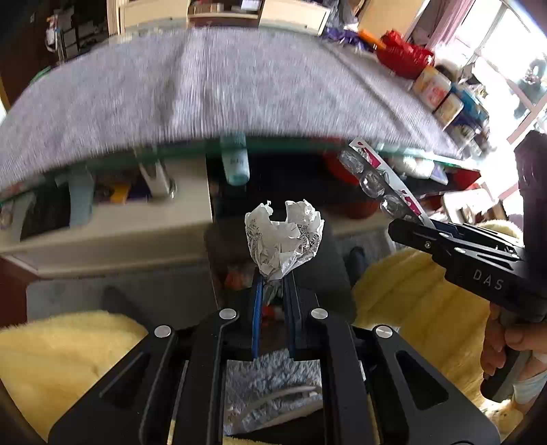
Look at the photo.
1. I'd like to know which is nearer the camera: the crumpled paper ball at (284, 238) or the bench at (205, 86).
the crumpled paper ball
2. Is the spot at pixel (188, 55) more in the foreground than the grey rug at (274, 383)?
yes
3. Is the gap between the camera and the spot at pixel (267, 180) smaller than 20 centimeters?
no
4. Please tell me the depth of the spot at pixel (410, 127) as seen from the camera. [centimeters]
approx. 25.7 centimeters
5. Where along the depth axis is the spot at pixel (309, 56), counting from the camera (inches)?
approx. 11.7 inches
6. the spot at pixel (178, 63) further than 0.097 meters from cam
yes
